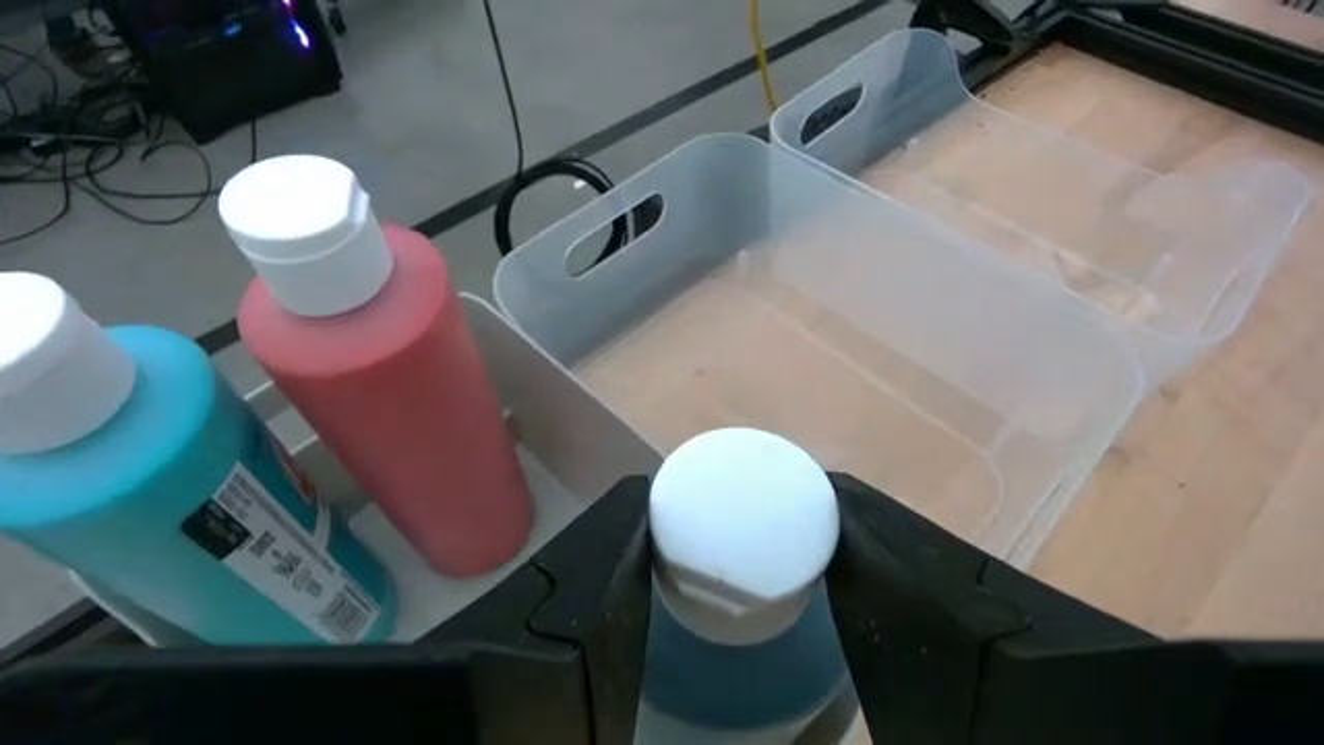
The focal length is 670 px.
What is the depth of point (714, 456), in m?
0.10
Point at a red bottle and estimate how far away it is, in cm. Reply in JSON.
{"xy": [383, 394], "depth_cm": 15.7}
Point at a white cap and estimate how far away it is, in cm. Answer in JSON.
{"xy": [745, 508], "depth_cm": 9.5}
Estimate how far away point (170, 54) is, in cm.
175.0
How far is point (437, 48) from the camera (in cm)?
221.6
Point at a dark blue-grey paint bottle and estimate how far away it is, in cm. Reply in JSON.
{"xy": [735, 673], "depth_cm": 10.5}
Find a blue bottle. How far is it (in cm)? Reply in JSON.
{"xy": [145, 497], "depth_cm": 13.5}
